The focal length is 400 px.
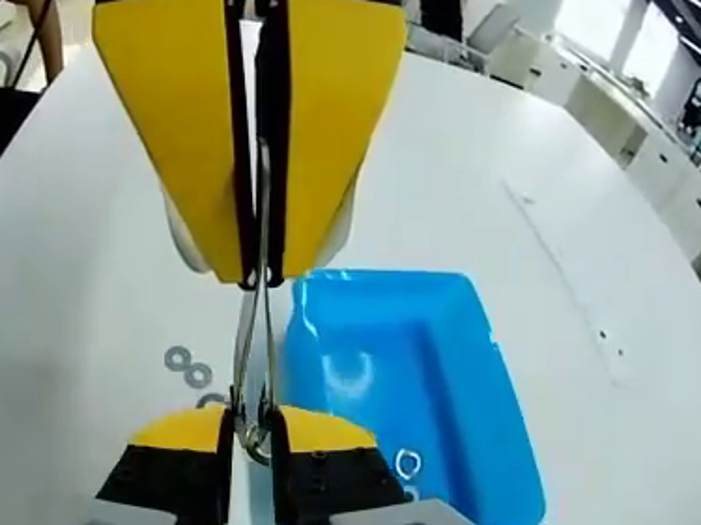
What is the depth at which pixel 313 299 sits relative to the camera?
0.226 meters

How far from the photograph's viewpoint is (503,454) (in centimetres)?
20.0

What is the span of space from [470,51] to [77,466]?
240.1 cm

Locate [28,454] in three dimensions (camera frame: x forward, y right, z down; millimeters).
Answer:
(136, -156, 107)

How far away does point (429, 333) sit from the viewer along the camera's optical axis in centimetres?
27.8

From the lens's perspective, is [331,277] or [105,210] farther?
[105,210]

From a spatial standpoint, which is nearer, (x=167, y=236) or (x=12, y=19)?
(x=167, y=236)

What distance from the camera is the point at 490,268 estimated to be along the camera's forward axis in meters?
0.364

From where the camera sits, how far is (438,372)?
0.261 meters

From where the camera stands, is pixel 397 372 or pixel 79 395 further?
pixel 397 372

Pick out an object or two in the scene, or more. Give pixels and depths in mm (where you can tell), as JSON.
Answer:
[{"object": "tweezers", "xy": [251, 344]}, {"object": "blue container", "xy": [386, 335], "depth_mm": 269}]

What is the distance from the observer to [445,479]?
0.703 feet

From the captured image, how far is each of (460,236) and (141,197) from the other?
0.293 m

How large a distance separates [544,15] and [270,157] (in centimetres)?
490.4

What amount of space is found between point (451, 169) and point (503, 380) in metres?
0.307

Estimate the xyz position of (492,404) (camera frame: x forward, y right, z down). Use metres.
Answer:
(0.218, 0.089, 0.085)

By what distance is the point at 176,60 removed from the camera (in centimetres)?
4.7

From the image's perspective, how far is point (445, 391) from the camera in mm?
253
